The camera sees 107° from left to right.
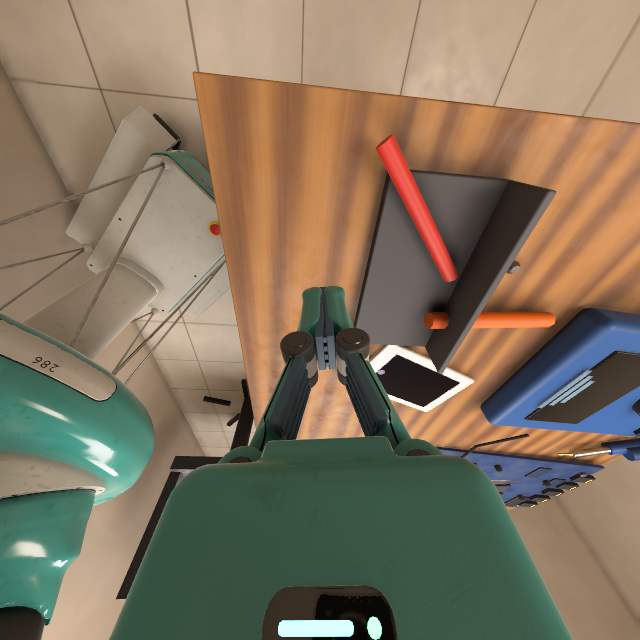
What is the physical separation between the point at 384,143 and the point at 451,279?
6.20 inches

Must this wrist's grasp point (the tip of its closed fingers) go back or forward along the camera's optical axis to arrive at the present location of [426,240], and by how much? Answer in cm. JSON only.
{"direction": "forward", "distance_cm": 10.5}

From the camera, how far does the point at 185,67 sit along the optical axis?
67.6 cm

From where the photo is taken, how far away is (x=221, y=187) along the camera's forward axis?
0.23 metres

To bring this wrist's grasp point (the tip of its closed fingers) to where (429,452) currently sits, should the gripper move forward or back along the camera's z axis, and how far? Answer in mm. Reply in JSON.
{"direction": "back", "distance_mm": 74}

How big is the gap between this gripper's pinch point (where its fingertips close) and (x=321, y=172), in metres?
0.17

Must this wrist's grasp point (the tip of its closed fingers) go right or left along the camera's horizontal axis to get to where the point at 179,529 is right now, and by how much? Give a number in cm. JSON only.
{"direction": "left", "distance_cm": 2.9}

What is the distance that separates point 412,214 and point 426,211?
0.01 metres

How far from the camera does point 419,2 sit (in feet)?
2.00

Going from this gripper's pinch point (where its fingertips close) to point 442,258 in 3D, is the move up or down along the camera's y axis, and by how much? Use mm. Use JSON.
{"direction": "up", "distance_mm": 63}

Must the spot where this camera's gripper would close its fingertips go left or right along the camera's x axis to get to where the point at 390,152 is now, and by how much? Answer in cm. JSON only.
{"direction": "right", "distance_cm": 5.5}

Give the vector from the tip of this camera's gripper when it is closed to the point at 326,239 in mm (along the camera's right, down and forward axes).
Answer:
(5, -89, 131)

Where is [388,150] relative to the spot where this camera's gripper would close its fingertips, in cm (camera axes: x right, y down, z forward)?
(5.3, -13.6, 5.5)

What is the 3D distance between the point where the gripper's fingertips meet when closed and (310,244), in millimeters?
159

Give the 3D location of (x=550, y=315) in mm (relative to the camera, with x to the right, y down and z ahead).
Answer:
(315, -6, 321)

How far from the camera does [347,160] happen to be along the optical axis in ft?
0.72

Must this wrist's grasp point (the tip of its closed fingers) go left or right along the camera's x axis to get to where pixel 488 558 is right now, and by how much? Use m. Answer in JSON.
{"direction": "right", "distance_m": 0.024}

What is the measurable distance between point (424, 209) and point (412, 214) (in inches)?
0.43

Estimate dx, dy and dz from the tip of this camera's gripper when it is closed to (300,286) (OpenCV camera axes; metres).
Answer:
(-0.028, -0.041, 0.168)

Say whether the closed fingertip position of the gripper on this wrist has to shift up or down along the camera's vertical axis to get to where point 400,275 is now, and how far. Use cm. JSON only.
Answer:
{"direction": "up", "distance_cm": 5.1}
